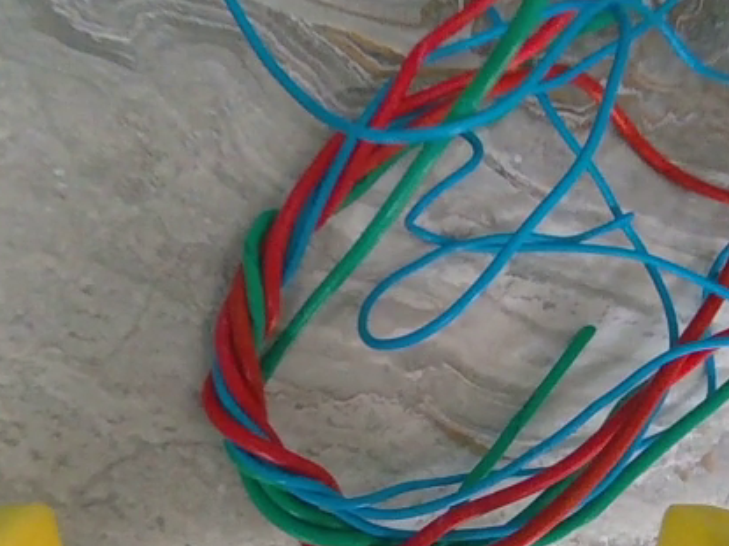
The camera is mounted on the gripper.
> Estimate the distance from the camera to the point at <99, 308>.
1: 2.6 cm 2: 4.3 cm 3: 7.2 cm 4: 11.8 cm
4
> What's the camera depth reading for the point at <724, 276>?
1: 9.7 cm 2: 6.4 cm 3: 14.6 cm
3
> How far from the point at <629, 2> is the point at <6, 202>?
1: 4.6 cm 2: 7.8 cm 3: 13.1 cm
3
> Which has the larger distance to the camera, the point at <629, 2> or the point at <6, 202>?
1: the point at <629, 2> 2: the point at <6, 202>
1
